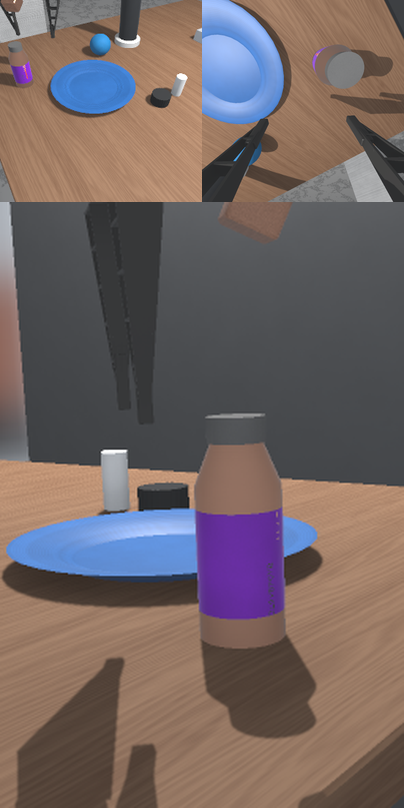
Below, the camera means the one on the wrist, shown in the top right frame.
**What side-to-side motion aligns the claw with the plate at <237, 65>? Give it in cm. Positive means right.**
-13

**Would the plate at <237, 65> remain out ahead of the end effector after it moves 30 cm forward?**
no

